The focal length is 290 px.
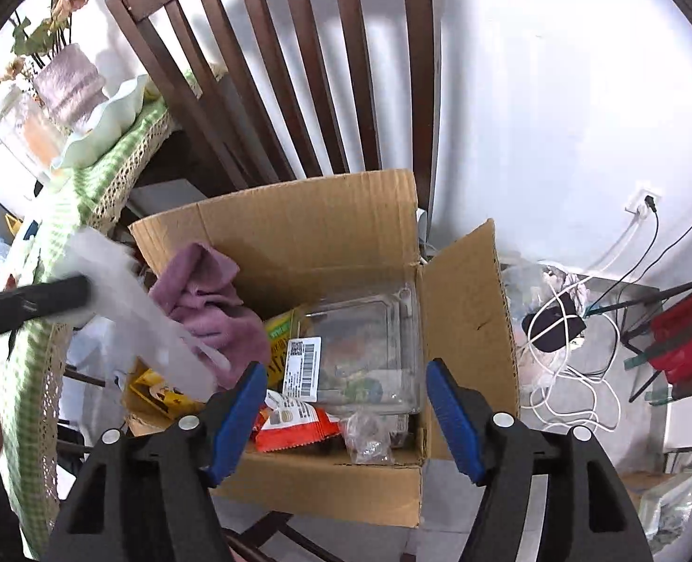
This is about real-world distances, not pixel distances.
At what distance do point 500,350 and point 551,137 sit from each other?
47.5 cm

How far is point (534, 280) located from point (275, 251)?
0.75m

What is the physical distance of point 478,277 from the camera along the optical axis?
16.1cm

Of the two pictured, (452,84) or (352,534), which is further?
(352,534)

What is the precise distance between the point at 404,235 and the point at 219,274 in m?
0.17

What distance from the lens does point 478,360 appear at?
0.15m

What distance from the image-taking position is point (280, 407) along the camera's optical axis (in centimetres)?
21.9

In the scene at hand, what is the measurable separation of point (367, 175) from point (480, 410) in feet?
0.57

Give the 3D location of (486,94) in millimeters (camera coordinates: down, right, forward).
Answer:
(-300, 223, 354)

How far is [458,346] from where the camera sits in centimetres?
16.8

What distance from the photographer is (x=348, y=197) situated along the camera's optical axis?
0.698 ft

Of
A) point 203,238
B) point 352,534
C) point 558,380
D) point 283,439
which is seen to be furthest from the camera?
point 558,380

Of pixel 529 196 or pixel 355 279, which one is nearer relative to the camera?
pixel 355 279

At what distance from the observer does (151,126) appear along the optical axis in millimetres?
298

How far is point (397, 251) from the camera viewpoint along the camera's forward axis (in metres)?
0.23

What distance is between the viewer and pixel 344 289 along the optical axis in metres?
0.27

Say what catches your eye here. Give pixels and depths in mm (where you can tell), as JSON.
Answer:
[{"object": "orange snack wrapper", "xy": [298, 423], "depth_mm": 212}, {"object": "open cardboard box", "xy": [302, 211], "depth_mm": 224}, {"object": "green checked cloth", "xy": [91, 174]}, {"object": "purple cloth", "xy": [204, 287], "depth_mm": 244}, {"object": "clear plastic clamshell", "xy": [363, 343]}, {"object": "yellow packet", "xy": [281, 334], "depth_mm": 289}]

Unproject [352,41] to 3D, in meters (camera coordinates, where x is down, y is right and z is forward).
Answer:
(-0.253, 0.007, 0.228)
